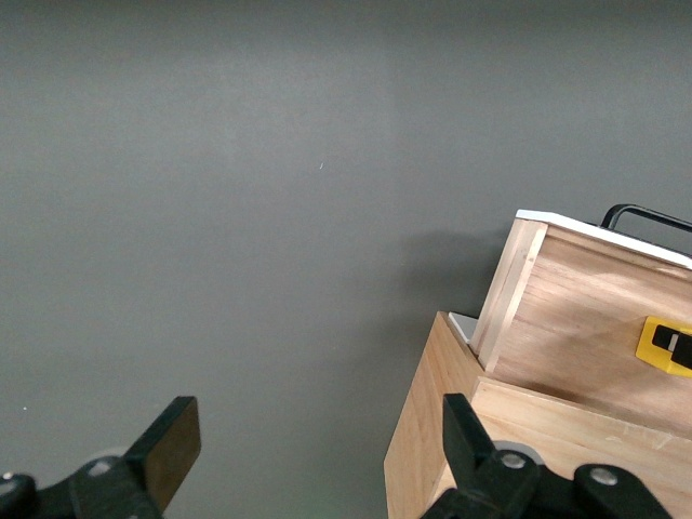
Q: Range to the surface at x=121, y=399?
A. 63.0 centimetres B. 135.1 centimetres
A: A. 63.0 centimetres
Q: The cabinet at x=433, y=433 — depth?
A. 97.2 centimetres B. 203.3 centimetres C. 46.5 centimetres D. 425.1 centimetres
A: C. 46.5 centimetres
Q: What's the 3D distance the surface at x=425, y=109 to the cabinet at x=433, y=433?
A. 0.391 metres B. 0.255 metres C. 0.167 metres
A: A. 0.391 metres
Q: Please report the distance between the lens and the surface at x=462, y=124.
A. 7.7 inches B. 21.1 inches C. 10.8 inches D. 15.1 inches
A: B. 21.1 inches
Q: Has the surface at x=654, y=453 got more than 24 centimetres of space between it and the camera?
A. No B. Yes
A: B. Yes
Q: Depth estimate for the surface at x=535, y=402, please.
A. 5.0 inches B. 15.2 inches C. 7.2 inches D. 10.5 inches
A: B. 15.2 inches
